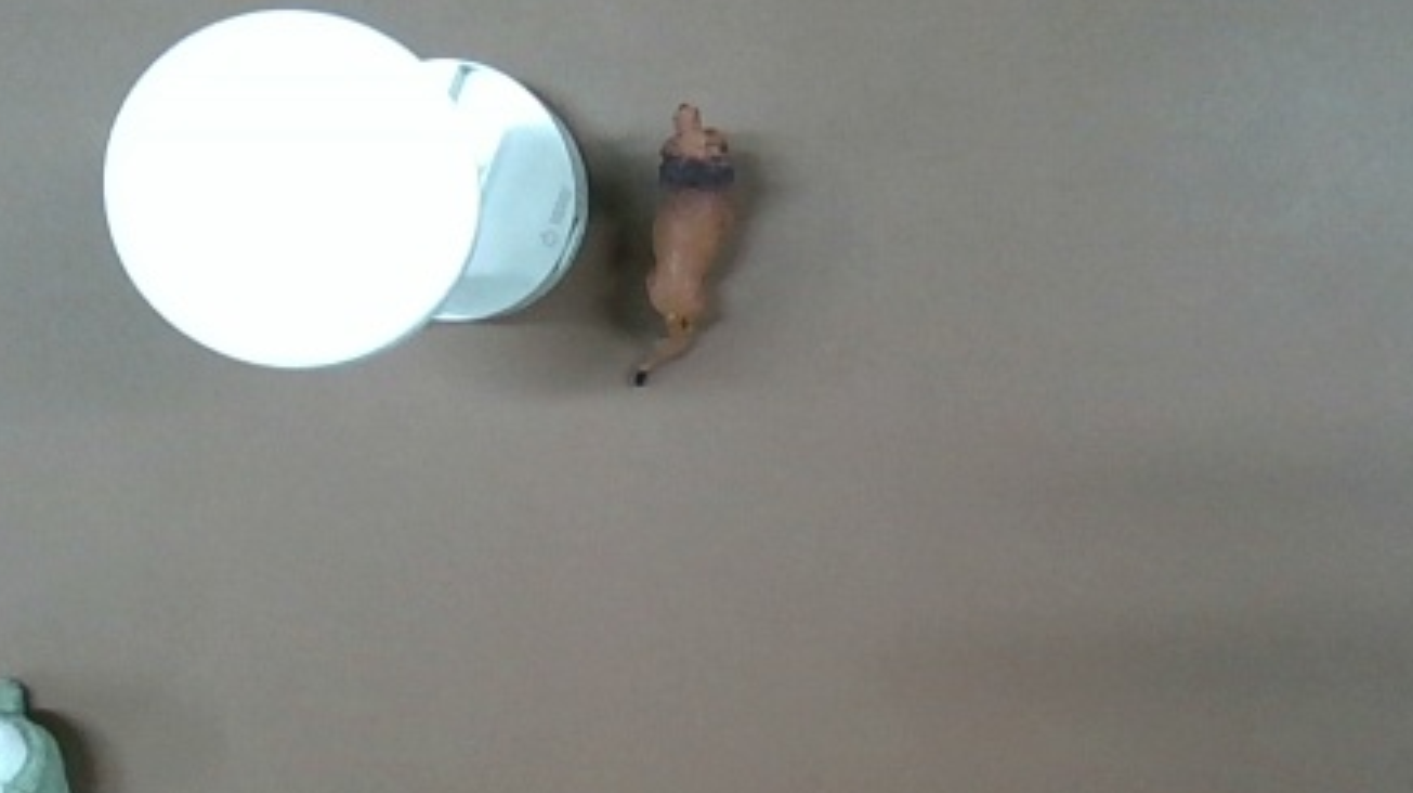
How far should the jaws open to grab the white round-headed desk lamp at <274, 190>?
10.7 cm
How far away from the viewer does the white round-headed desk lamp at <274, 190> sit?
39.6 cm
